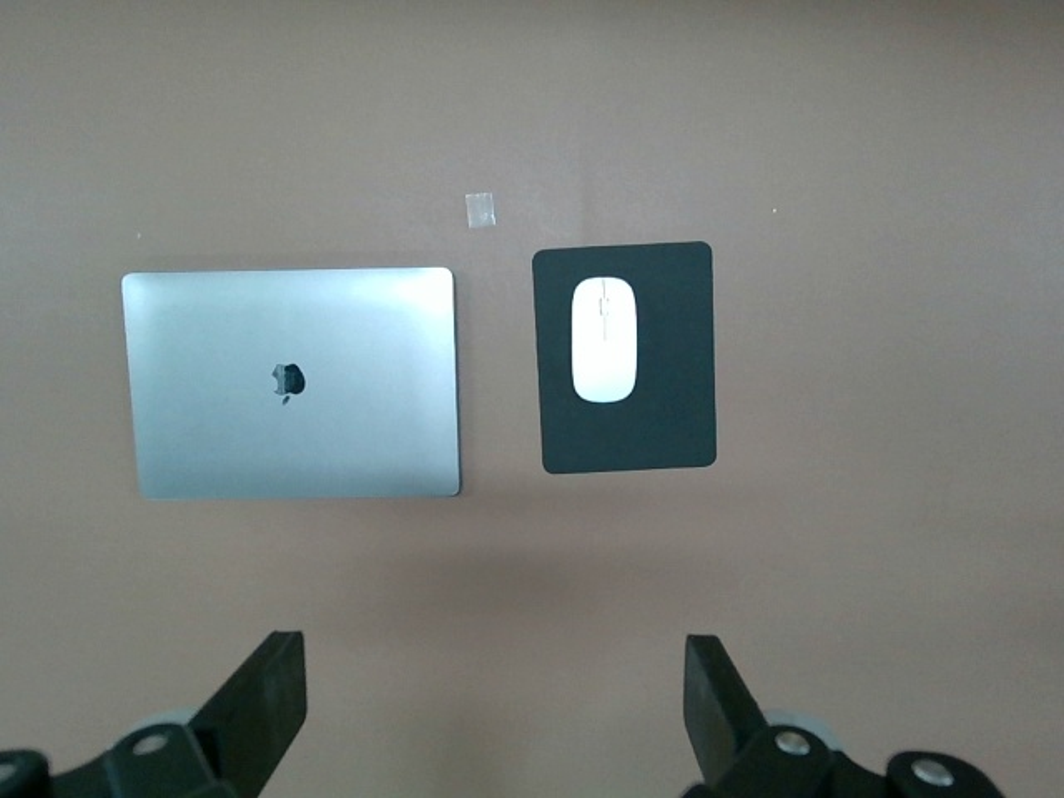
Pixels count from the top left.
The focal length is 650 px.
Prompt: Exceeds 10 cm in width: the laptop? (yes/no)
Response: Yes

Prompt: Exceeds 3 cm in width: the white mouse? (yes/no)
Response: Yes

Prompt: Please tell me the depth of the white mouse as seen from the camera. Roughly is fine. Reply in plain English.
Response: I'd say 59 cm.

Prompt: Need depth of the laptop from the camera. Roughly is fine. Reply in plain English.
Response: 59 cm.

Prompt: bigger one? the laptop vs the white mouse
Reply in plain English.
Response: The laptop, by longest dimension.

